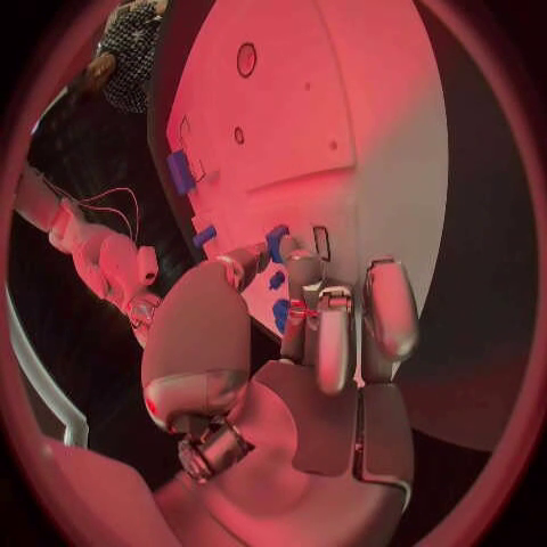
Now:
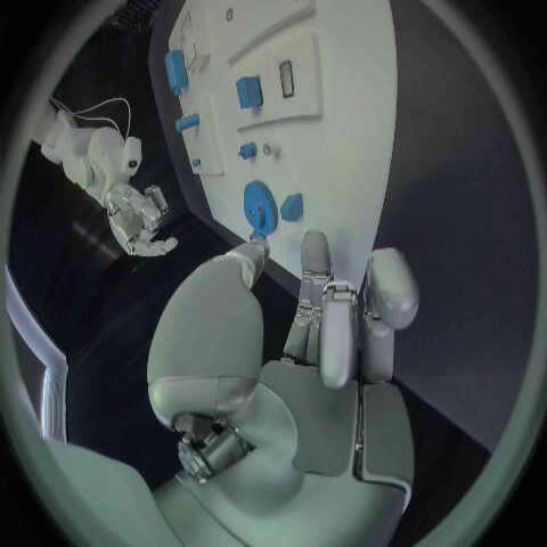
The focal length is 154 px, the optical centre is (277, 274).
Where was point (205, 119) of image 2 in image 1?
[221, 231]
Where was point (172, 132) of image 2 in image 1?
[182, 217]
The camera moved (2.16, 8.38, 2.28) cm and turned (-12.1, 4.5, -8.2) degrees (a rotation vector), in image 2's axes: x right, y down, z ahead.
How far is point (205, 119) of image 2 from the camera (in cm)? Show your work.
In image 1: (221, 231)
Lens distortion: too large to triangulate
Depth: about 17.8 cm
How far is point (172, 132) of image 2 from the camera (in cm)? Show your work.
In image 1: (182, 217)
Lens distortion: too large to triangulate
Depth: about 33.6 cm
